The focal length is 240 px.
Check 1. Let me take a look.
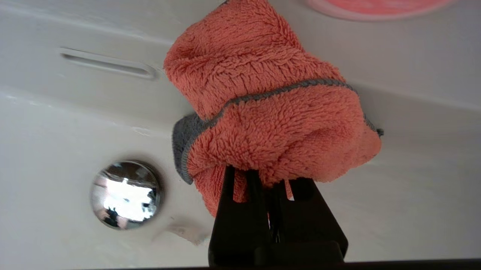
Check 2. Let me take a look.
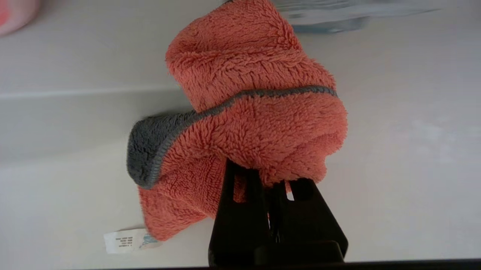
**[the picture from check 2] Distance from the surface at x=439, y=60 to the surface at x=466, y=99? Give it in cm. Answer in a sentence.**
Taking depth into account, the surface at x=466, y=99 and the surface at x=439, y=60 are 4.3 cm apart.

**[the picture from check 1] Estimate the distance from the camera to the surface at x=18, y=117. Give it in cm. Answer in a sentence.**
Relative to the camera, the surface at x=18, y=117 sits at a depth of 27.5 cm.

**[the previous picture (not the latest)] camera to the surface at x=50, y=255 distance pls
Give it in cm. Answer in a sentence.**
From the look of it, the surface at x=50, y=255 is 26.7 cm from the camera.

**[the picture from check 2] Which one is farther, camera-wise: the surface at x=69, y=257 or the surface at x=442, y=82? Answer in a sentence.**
Measured from the camera, the farther of the surface at x=69, y=257 and the surface at x=442, y=82 is the surface at x=69, y=257.

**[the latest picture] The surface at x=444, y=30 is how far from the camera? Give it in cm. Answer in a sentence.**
The distance from the camera to the surface at x=444, y=30 is 21.2 cm.

